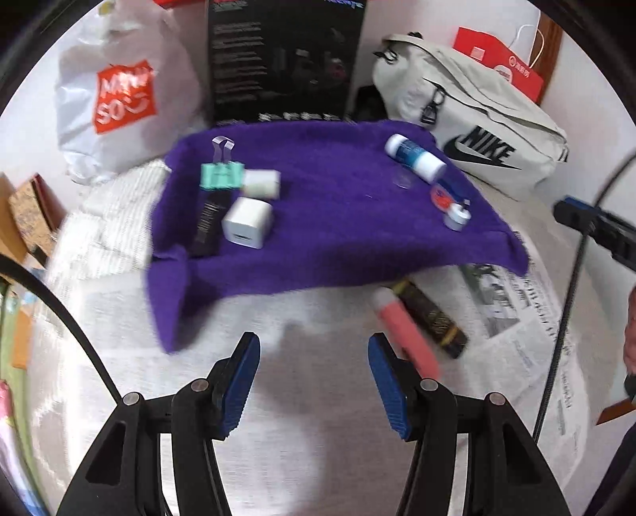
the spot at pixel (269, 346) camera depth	15.6 centimetres
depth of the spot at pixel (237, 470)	10.6 centimetres
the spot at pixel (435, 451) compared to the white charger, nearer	the spot at pixel (435, 451)
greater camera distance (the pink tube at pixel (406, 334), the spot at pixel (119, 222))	the spot at pixel (119, 222)
